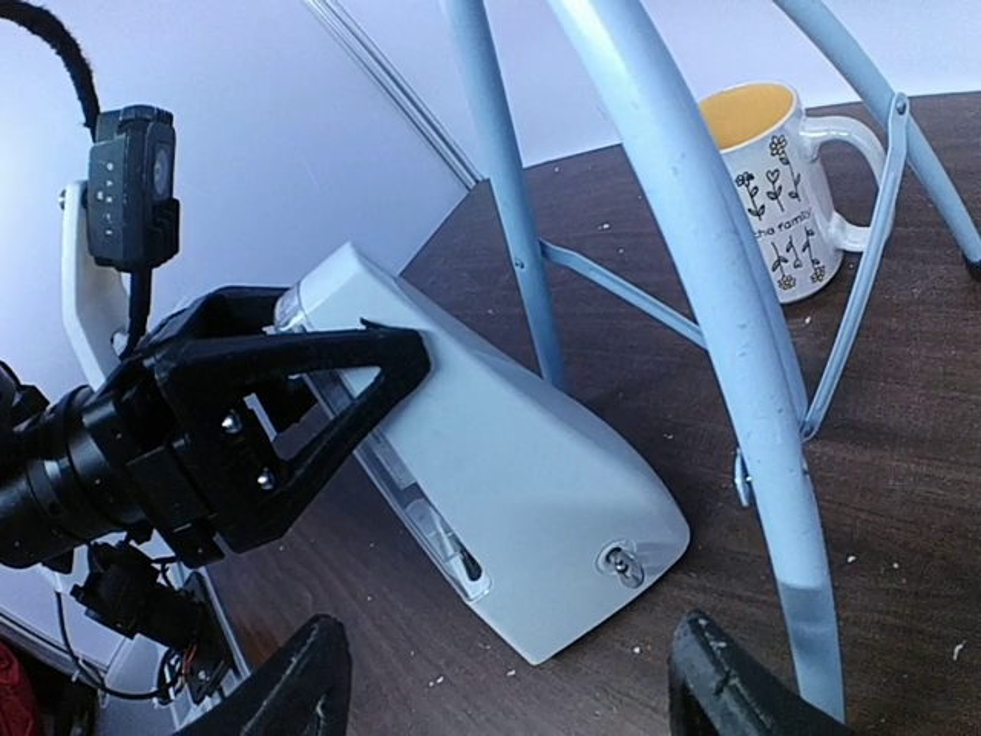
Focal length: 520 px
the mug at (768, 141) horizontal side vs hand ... right
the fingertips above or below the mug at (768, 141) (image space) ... below
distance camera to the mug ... 0.220m
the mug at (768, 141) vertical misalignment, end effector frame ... 0.101m up
